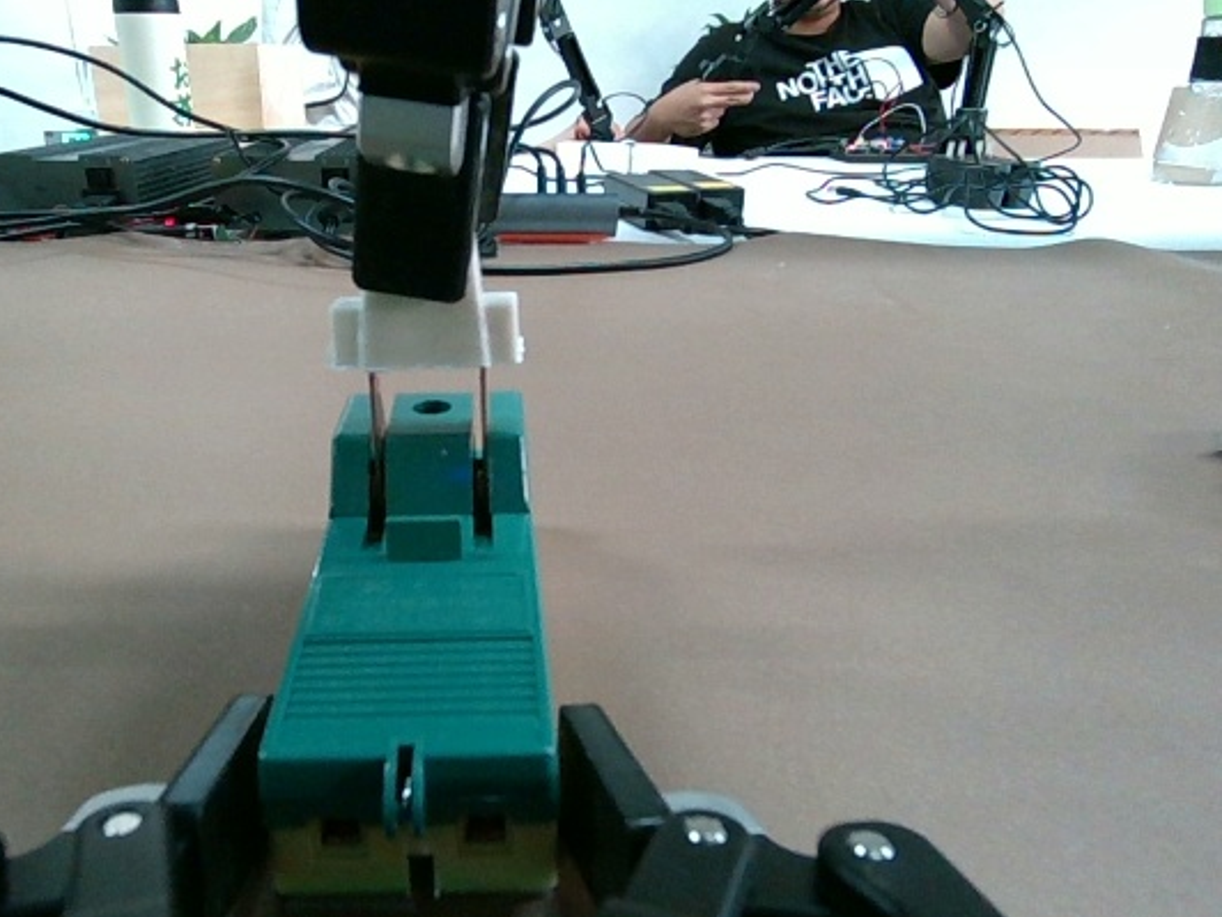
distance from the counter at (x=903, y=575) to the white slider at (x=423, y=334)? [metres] 0.136m.
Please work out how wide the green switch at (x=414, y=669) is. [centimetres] 4.2cm.
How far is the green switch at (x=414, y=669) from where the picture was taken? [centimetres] 14.2cm.
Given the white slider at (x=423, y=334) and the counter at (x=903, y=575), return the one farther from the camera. The counter.
